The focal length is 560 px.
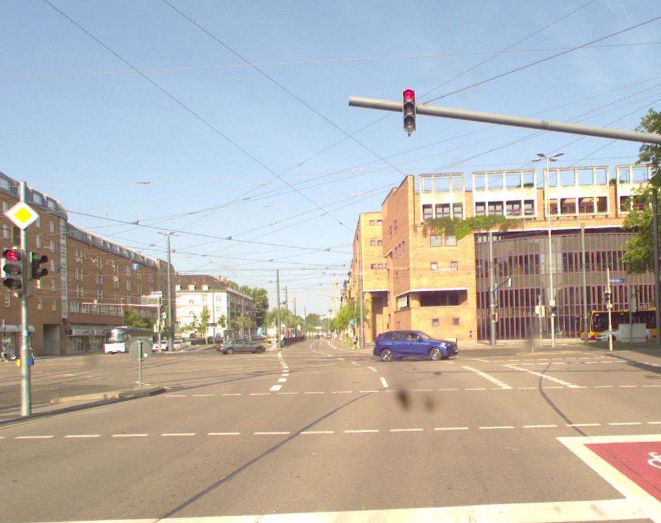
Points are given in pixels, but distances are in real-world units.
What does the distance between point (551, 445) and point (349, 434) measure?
2971 mm

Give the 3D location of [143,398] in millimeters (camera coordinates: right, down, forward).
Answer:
(-4513, 3423, 14747)

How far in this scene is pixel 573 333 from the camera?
60135 millimetres

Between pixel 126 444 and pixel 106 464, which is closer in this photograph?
pixel 106 464

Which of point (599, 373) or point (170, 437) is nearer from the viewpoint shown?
point (170, 437)

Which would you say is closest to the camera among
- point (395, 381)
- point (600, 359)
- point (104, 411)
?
point (104, 411)

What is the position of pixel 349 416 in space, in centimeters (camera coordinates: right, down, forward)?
(41, 278, 1008)

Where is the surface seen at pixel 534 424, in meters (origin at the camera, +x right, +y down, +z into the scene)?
(3.30, 2.56, 8.46)

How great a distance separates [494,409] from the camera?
10249mm

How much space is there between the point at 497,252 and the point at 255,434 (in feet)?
195

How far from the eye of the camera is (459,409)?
10523 millimetres

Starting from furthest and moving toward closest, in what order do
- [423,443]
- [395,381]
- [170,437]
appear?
[395,381] > [170,437] > [423,443]

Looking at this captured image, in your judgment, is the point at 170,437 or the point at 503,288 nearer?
the point at 170,437

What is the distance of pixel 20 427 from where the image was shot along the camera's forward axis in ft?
33.7

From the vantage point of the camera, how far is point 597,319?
4700 centimetres

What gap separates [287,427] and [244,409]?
2760 mm

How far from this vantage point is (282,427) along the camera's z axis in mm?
9202

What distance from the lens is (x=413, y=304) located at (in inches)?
2674

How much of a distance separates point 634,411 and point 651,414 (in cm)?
32

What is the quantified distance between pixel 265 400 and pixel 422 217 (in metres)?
56.5

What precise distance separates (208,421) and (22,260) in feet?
260

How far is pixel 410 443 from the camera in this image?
736 cm

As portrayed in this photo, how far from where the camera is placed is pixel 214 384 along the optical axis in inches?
746
